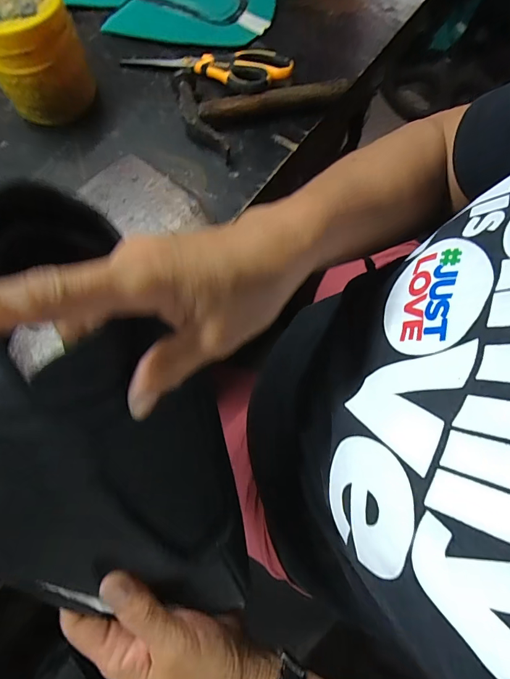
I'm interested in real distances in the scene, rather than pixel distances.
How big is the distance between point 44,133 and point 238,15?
0.907ft

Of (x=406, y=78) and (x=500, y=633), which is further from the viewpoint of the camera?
(x=406, y=78)

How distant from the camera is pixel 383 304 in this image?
254 millimetres

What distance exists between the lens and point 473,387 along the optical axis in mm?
177

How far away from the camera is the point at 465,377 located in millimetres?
183

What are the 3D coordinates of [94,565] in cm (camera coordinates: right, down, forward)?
(-9.3, 13.0, 20.8)

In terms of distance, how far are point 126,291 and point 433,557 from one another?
162 millimetres

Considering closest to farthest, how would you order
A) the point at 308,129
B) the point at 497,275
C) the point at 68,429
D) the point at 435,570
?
the point at 435,570 < the point at 68,429 < the point at 497,275 < the point at 308,129

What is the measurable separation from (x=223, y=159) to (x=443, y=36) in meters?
1.345

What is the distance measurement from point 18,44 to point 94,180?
12.7cm

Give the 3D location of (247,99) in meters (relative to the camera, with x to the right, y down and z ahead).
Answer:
(-0.009, -0.260, 0.403)

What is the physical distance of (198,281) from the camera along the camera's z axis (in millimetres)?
159

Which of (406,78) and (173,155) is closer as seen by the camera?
(173,155)

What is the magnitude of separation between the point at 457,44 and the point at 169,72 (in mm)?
1286

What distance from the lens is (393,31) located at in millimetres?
451

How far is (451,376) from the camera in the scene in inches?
7.46

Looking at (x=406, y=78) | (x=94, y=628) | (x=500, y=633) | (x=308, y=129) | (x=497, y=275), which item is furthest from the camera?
(x=406, y=78)

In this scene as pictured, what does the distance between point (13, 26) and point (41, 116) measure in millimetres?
89

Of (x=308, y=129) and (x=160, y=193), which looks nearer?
(x=160, y=193)

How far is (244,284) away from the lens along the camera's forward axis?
0.550ft

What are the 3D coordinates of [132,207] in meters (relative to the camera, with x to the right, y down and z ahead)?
(-0.125, -0.133, 0.368)

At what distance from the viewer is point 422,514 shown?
0.157 m

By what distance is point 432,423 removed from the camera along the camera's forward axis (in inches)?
6.93
